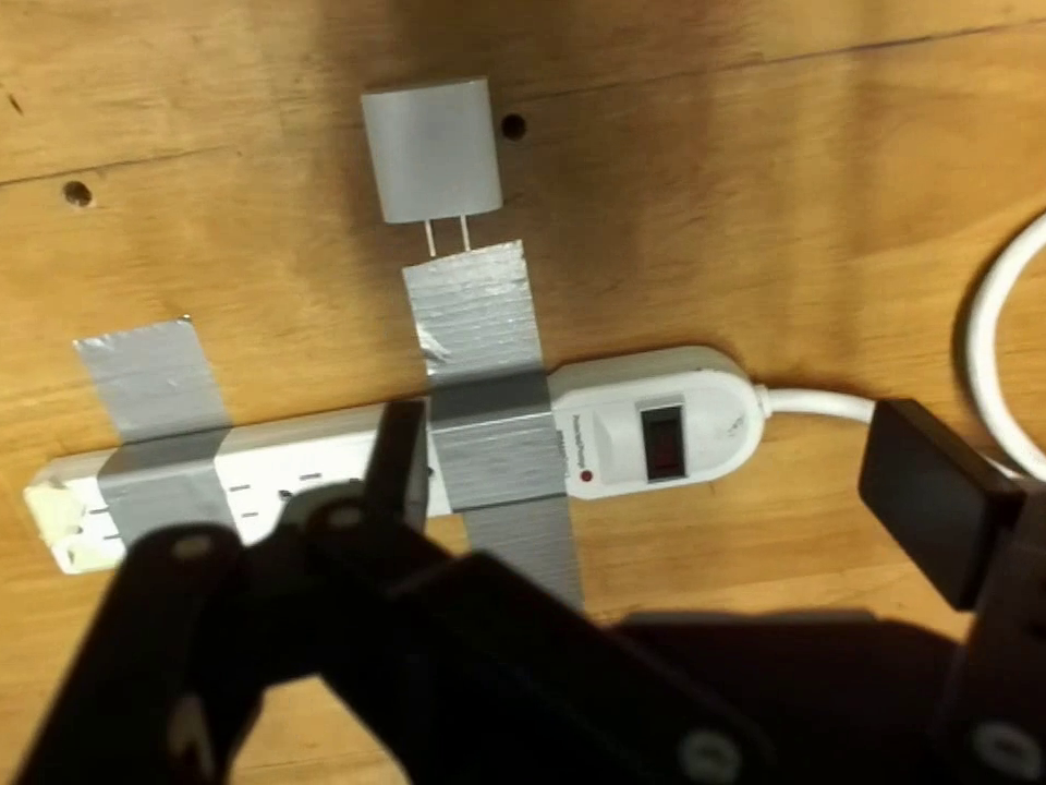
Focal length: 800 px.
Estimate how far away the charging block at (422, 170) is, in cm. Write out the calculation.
Real span: about 4.0 cm
Edges: (376, 178), (497, 159)
Span in the image = sqrt((497 - 376)^2 + (178 - 159)^2) = 122 px
Depth = focal length * real span / span in the image = 800 * 4.0 / 122 = 26.2 cm
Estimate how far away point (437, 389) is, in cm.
32.5
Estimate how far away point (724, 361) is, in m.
0.31
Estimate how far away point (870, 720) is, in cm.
8.0
